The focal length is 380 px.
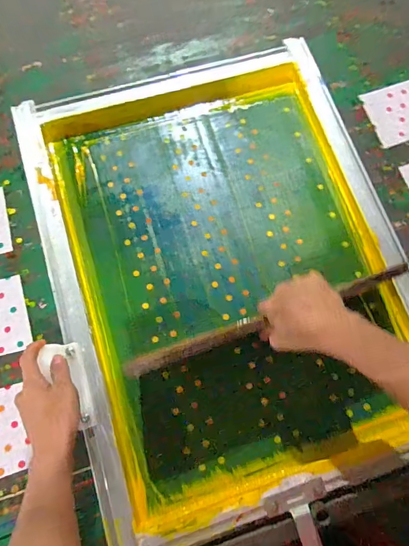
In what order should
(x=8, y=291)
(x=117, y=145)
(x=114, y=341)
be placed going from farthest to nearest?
(x=117, y=145)
(x=8, y=291)
(x=114, y=341)

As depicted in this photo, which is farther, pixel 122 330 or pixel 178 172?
pixel 178 172

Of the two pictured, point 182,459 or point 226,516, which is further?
point 182,459

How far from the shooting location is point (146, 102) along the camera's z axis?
773mm

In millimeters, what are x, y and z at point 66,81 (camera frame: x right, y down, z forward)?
(-246, -342, 805)

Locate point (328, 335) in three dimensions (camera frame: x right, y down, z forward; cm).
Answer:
(14.6, 7.4, 42.1)

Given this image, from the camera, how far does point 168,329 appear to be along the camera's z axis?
0.590 meters

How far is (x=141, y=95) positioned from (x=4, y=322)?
1.534ft

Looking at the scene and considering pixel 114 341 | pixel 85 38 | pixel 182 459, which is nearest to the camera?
pixel 182 459

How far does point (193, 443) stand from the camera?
519mm

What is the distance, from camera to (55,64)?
822mm

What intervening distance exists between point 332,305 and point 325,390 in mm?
167

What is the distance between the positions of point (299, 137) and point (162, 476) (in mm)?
599

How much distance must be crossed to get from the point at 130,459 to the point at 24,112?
600 millimetres

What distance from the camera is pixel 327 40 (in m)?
0.783

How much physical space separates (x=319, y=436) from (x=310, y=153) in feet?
1.561

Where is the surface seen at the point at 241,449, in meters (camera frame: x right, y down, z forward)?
(0.053, 0.253, 0.507)

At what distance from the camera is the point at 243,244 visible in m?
0.634

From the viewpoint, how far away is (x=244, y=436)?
0.514m

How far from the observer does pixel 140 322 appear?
0.598 meters

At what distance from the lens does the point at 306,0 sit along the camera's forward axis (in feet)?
2.752

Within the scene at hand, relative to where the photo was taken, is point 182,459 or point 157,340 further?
point 157,340

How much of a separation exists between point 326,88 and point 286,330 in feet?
1.645
